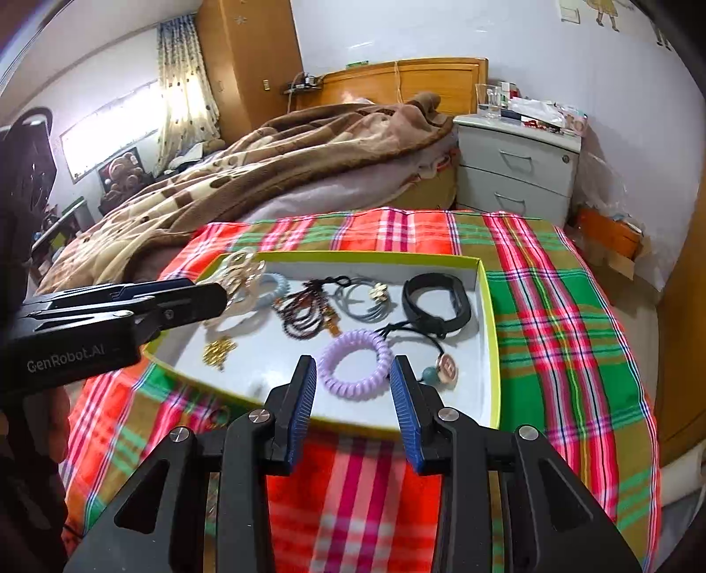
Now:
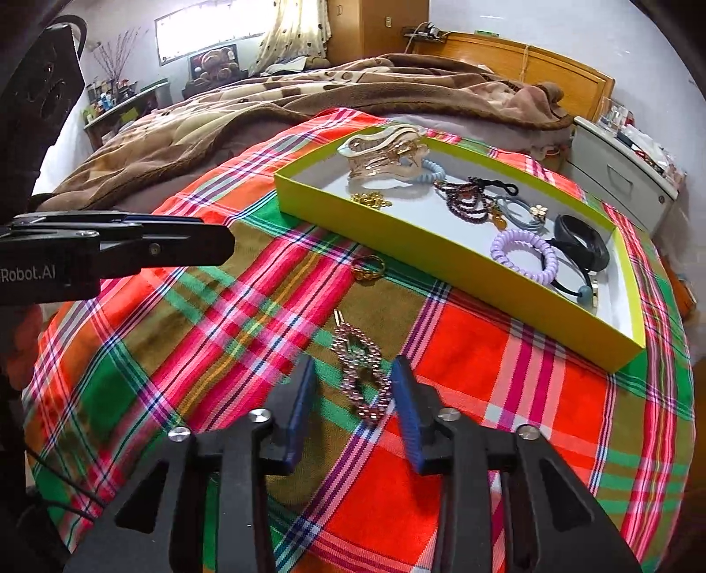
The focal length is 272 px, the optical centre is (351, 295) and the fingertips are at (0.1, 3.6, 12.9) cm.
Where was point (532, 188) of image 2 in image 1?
[374, 263]
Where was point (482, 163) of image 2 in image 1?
[318, 259]
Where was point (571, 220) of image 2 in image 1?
[424, 278]
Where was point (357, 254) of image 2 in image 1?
[213, 406]
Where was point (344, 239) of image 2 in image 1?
[204, 394]
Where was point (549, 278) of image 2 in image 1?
[377, 381]
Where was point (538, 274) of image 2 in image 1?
[363, 382]
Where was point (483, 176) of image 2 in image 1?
[319, 275]
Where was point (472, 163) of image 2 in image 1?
[310, 262]
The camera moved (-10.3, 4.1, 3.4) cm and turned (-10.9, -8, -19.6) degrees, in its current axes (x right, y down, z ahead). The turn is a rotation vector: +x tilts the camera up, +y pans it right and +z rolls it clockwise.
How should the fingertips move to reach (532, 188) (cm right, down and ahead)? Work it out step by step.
Match in image 1: (374, 263)
Lens distortion: too large to triangulate
Depth by eye: about 20.0 cm
Right of the camera: about 17.2 cm
Down from the camera: about -10.1 cm
Offset = (right, down, depth) - fingertips = (17.2, -10.1, 20.0) - (0.1, 3.6, 12.9) = (17.1, -13.7, 7.1) cm
Between the fingers? no
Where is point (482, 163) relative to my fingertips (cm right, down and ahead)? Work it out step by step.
Match in image 1: (318, 259)
Lens distortion: too large to triangulate
Depth by eye: about 21.7 cm
Right of the camera: about 12.6 cm
Down from the camera: about -12.8 cm
Offset = (right, down, depth) - fingertips = (12.6, -12.8, 21.7) - (0.1, 3.6, 12.9) = (12.5, -16.4, 8.8) cm
Between the fingers? no
